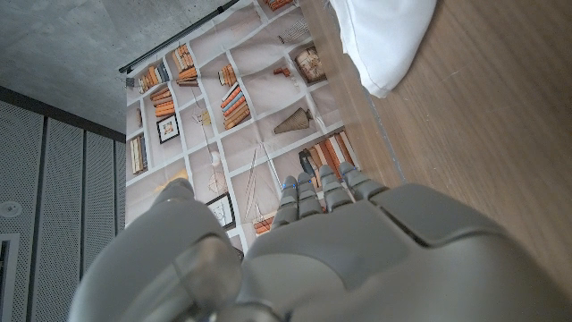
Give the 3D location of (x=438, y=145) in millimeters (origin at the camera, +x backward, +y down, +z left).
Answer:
(-208, -20, -164)

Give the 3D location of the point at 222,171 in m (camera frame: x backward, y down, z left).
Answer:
(-0.694, 0.015, 0.205)

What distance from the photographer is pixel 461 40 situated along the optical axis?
14.6cm

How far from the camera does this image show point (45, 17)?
0.843 metres

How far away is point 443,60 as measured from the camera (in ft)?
0.550

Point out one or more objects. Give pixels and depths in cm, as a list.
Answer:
- cloth (384,40): 20.6 cm

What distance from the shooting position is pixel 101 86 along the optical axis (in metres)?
1.183

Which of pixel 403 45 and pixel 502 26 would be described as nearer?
pixel 502 26

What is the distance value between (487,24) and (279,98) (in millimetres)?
621

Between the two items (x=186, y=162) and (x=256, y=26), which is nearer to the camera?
(x=186, y=162)

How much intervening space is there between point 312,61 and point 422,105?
57.3cm

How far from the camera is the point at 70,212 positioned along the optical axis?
45.34 inches

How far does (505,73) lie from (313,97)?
576mm

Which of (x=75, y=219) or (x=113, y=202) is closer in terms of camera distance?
(x=75, y=219)

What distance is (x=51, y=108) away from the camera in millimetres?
1215

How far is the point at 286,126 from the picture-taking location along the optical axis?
680mm

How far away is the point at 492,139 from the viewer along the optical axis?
0.145 m

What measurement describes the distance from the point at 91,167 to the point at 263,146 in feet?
4.470
